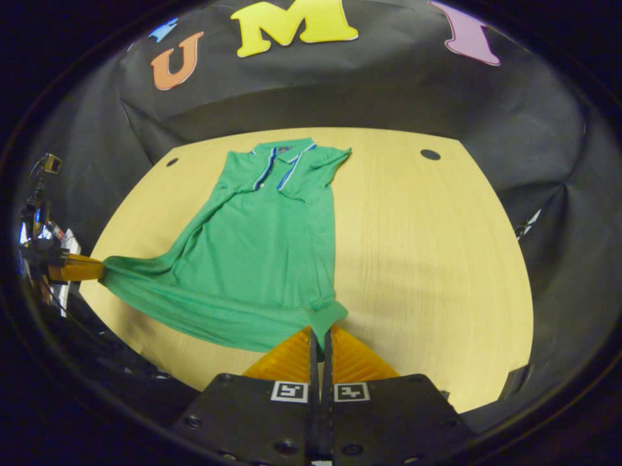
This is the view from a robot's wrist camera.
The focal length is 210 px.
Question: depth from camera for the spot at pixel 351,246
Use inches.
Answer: About 11.7 inches

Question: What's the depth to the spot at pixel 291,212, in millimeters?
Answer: About 352 millimeters

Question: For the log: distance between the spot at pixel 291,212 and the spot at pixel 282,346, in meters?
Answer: About 0.272 meters

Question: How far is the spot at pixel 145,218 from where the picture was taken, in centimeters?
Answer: About 42.0 centimeters

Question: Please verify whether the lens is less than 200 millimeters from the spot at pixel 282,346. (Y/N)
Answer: Y

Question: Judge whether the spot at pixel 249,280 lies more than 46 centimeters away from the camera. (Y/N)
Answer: N

